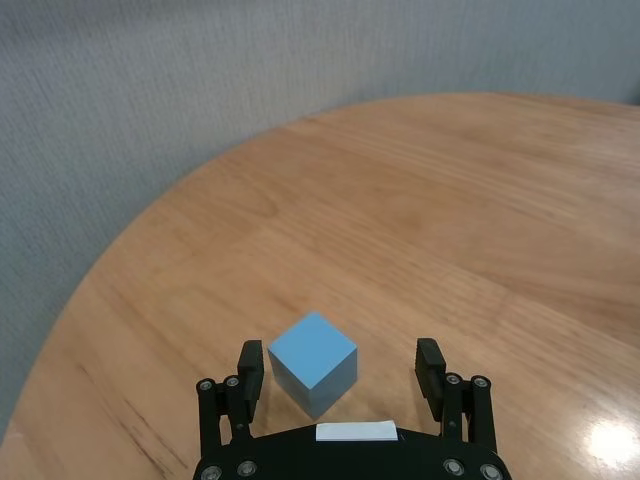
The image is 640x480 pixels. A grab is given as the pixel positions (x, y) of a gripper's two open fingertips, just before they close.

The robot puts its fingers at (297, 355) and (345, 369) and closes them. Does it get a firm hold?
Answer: No

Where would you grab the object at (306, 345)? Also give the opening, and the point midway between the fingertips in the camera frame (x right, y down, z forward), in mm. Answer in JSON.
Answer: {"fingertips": [[285, 328], [370, 411]], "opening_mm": 63, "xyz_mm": [4, 61, 196]}

